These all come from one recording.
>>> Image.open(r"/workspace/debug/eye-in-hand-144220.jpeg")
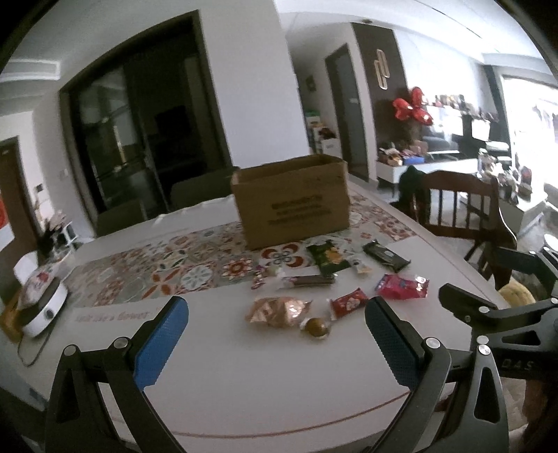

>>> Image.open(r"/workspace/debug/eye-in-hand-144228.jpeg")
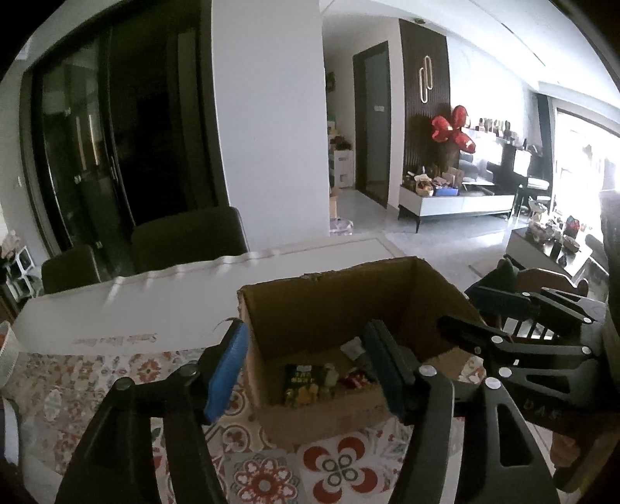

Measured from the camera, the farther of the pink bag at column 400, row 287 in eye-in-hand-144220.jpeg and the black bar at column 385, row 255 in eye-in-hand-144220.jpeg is the black bar.
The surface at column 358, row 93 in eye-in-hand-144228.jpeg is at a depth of 2662 millimetres.
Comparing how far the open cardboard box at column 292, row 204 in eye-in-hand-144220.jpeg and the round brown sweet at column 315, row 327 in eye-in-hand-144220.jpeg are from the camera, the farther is the open cardboard box.
